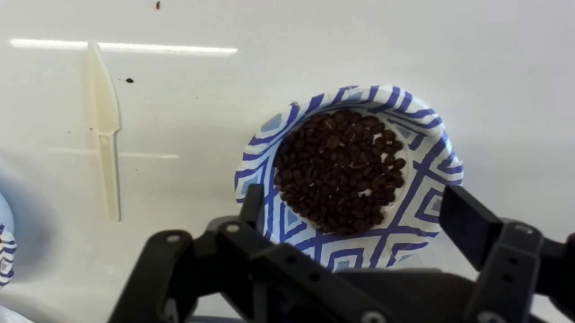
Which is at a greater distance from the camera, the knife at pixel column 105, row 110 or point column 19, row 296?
Point column 19, row 296
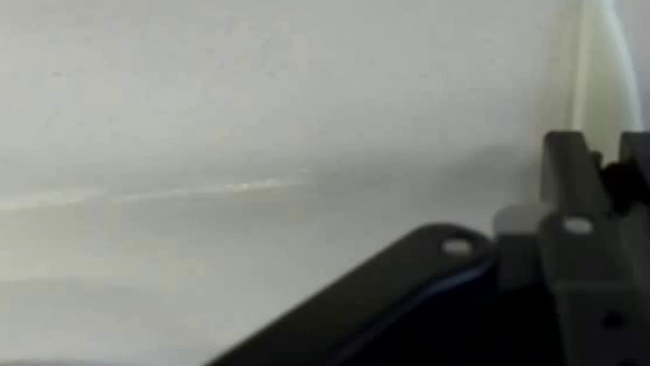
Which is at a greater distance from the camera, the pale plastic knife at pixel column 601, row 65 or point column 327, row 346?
The pale plastic knife at pixel column 601, row 65
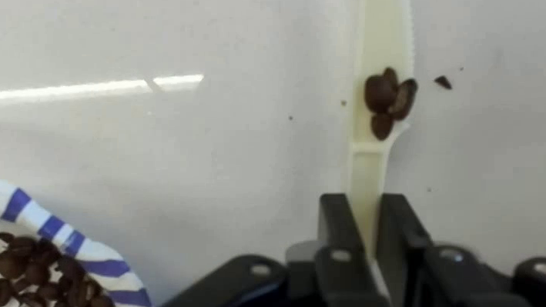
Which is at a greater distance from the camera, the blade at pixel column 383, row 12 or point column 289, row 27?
Point column 289, row 27
